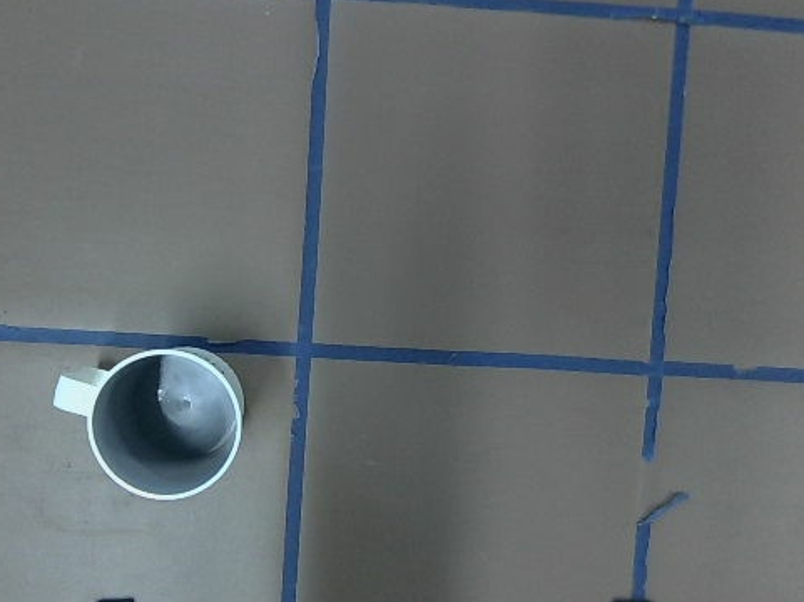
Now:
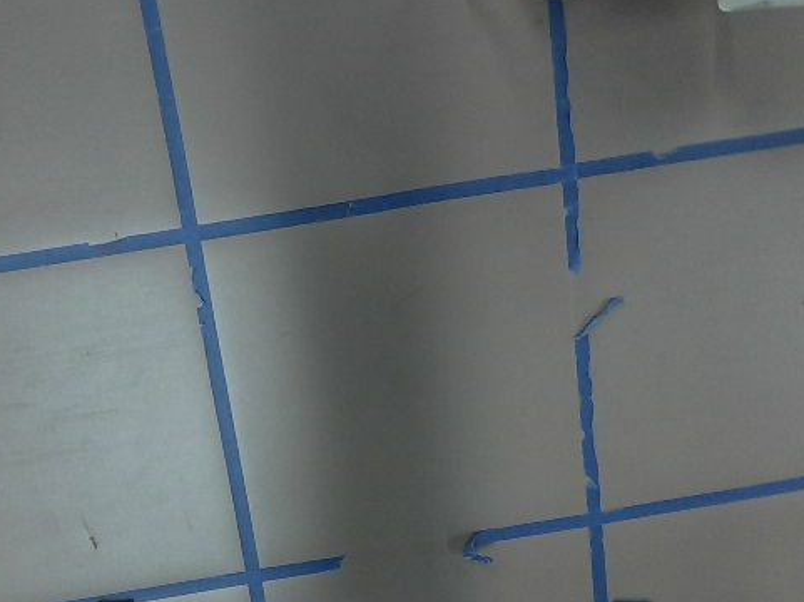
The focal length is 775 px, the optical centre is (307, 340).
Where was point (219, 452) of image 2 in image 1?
[279, 563]
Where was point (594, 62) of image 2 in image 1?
[693, 277]
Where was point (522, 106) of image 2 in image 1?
[624, 301]
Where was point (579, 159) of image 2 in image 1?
[666, 358]
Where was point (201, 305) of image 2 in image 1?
[297, 416]
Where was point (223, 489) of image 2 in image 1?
[274, 601]
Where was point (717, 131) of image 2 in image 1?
[795, 360]
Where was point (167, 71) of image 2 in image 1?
[317, 204]
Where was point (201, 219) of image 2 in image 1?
[316, 338]
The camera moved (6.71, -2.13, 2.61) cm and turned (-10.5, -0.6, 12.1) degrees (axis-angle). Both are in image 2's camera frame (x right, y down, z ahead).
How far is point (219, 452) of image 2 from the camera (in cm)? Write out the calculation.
In image 1: (279, 563)
Lens distortion: small
With the camera's turn undone = (279, 563) rotated by (10.5, 0.6, -12.1) degrees = (319, 416)
Disparity in x = 319 - 219 = 100 px
Pixels from centre = 319 - 307 = 12 px
Depth = (focal length * move right - pixels from centre * move ahead) / disparity = (775 * 6.71 - 12 * 2.61) / 100 = (5200.25 - 31.32) / 100 = 5168.93 / 100 = 51.7 cm
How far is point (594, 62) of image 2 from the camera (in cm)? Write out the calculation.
In image 1: (693, 277)
Lens distortion: small
With the camera's turn undone = (693, 277) rotated by (10.5, 0.6, -12.1) degrees = (682, 45)
Disparity in x = 682 - 594 = 88 px
Pixels from centre = 682 - 307 = 375 px
Depth = (focal length * move right - pixels from centre * move ahead) / disparity = (775 * 6.71 - 375 * 2.61) / 88 = (5200.25 - 978.75) / 88 = 4221.5 / 88 = 48.0 cm
